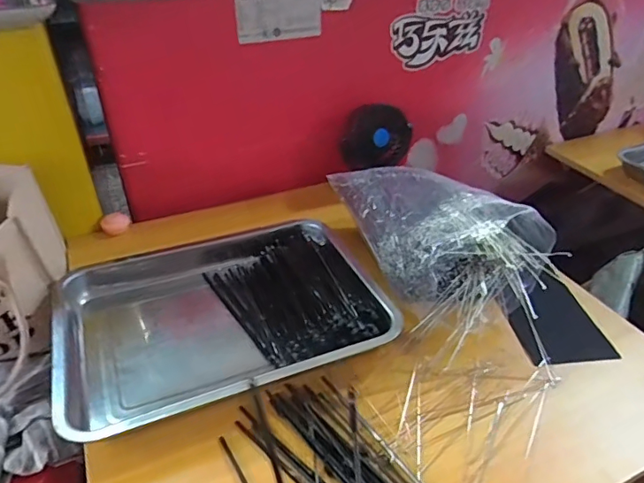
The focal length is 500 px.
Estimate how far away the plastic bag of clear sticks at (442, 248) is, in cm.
63.3
